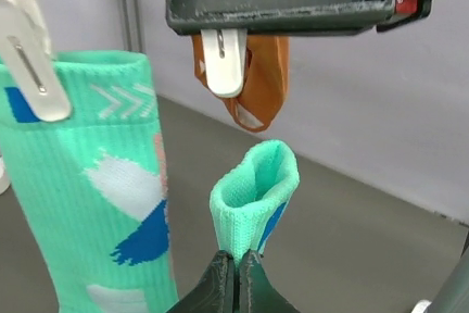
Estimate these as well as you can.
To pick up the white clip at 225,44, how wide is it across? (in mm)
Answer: Approx. 15 mm
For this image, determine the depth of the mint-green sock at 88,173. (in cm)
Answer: Approx. 14.4 cm
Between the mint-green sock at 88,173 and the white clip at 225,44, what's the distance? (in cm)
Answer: Approx. 7.2 cm
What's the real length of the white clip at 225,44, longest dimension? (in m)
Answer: Approx. 0.026 m
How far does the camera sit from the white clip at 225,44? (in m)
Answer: Approx. 0.164 m
